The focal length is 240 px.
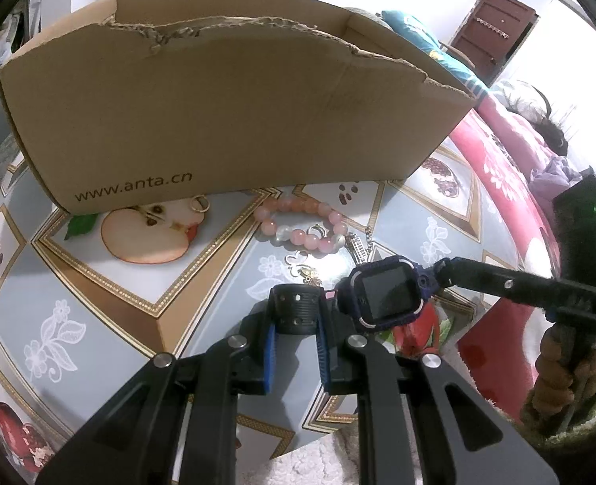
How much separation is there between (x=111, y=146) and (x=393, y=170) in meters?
0.210

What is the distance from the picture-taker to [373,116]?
0.128m

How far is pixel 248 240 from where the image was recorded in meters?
0.144

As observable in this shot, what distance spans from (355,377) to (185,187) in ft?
0.440

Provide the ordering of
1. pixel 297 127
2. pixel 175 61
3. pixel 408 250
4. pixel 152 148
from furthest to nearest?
pixel 408 250
pixel 297 127
pixel 152 148
pixel 175 61

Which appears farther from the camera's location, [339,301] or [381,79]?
[339,301]

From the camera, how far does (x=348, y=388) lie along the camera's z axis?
0.210ft

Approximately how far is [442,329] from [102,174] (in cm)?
24.9

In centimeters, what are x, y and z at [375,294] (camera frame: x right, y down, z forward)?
(4.6, 3.1, 13.7)

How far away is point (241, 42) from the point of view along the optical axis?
0.070m

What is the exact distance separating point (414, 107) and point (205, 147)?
13.1 centimetres

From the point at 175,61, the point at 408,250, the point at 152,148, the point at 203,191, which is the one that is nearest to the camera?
the point at 175,61

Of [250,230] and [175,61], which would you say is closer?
[175,61]

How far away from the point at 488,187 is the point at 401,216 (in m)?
0.227

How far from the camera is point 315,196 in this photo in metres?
0.176

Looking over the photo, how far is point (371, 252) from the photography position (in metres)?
0.169

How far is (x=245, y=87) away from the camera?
0.300 ft

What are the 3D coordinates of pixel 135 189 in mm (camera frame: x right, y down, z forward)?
(-95, -30, 117)

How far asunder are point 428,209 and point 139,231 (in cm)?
24.6

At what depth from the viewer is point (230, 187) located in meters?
0.152

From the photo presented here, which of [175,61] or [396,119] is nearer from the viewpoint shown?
[175,61]

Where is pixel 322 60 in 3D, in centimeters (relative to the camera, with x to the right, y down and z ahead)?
(1.1, -8.0, 8.6)

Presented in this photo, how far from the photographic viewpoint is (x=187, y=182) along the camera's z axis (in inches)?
5.22
